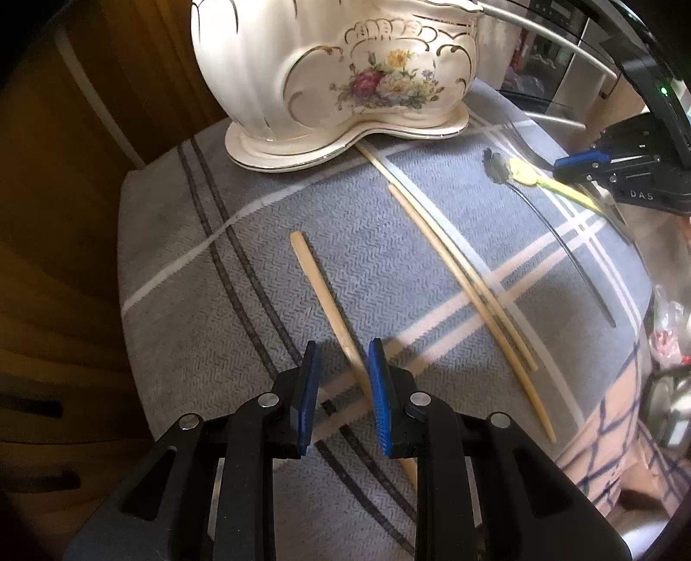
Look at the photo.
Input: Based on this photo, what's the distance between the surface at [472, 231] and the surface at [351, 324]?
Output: around 96 mm
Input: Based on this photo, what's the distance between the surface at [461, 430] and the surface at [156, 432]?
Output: around 160 mm
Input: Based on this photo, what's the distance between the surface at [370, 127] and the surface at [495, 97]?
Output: around 205 mm
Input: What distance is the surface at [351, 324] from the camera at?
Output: around 133 mm
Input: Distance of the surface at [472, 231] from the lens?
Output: around 152 mm
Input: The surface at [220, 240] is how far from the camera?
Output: around 150 mm
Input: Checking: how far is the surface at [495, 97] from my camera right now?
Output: around 215 mm
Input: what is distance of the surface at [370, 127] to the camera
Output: around 152 mm
